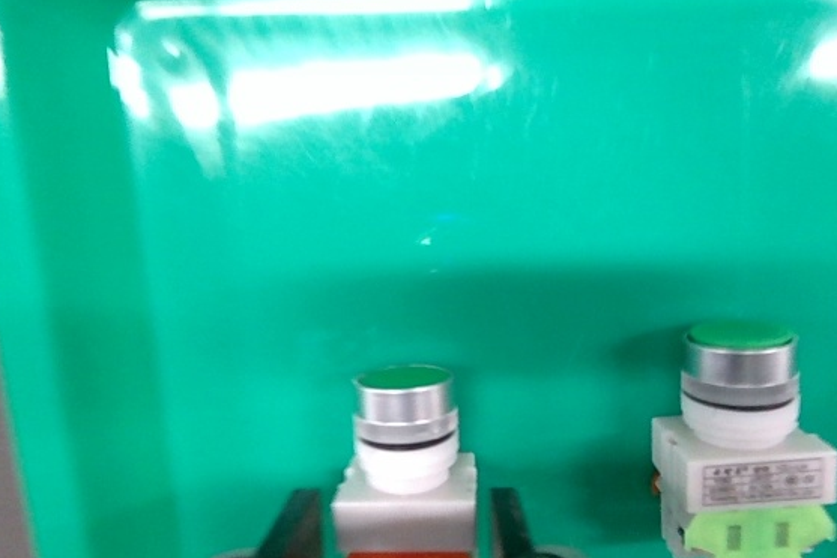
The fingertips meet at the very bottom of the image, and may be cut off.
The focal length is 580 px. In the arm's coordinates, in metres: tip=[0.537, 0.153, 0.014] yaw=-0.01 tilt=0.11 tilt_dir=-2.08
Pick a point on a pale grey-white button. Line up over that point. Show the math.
Pale grey-white button: pixel (404, 477)
Going straight down, the gripper lands at: (405, 545)
Error right in the image: about 0.002 m
Error up in the image: about 0.025 m
Image right, in the arm's axes = (cos(yaw), sin(yaw)) = (cos(-0.01), sin(-0.01)) = (1.000, -0.010)
Image up, in the arm's axes = (-sin(yaw), cos(yaw)) = (0.010, 1.000)
Move = error right * image right + error up * image up = 0.002 * (1.000, -0.010) + 0.025 * (0.010, 1.000) = (0.002, 0.025) m
Goal = tip + move = (0.537, 0.153) + (0.002, 0.025) = (0.539, 0.178) m
Length of the move = sqrt(0.002^2 + 0.025^2) = 0.025 m
Lined up before the move (within 0.02 m)? 0.025 >= 0.02, so no
